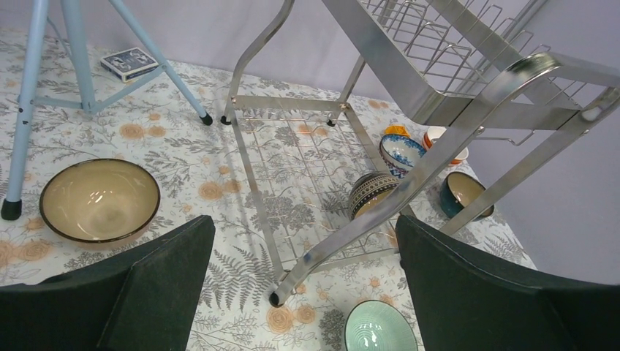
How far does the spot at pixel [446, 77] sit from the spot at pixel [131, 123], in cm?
Looks like 80.8 centimetres.

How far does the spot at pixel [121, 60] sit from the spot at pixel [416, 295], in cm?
Looks like 72.6 centimetres.

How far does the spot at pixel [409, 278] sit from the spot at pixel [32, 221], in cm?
Looks like 49.6 centimetres.

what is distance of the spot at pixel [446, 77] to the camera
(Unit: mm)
Estimated at 896 millimetres.

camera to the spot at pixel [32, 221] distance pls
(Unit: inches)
Approximately 16.2 inches.

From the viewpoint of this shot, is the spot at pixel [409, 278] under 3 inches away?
No.

